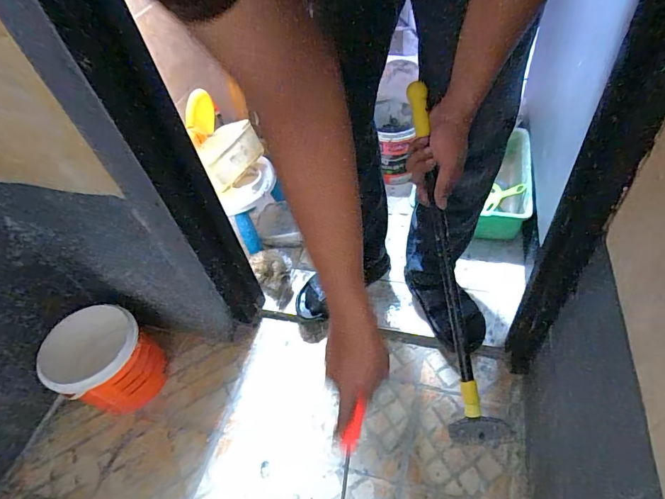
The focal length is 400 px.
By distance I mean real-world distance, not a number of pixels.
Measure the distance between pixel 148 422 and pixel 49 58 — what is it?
0.78m

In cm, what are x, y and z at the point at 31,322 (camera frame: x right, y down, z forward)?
(-68.9, 16.9, 98.0)

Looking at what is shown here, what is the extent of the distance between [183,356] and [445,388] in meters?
0.65

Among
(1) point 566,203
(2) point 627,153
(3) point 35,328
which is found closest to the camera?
(2) point 627,153

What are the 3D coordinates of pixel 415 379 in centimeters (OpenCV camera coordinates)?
(19.6, 30.5, 93.5)

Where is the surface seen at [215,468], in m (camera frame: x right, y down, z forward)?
(-0.247, 0.468, 0.881)

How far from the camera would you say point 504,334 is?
921 mm

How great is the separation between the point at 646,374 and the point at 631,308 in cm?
7.4

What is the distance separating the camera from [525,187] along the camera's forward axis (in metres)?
1.08

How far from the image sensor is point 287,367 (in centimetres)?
100.1

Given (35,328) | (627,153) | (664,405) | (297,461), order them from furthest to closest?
(35,328)
(297,461)
(627,153)
(664,405)

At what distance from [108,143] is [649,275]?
0.71 metres

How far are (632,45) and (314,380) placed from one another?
850mm

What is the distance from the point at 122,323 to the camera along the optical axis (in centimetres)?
90.8

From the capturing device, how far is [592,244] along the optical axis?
54.0 cm

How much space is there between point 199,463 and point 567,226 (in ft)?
2.85

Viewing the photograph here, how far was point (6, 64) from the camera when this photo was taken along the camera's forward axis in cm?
61.8

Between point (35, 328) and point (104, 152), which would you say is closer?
point (104, 152)

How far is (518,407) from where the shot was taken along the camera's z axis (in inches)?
33.35

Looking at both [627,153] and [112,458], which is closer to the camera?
[627,153]

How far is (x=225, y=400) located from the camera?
97.6 cm

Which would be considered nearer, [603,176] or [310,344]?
[603,176]

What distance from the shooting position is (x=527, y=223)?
107.8cm
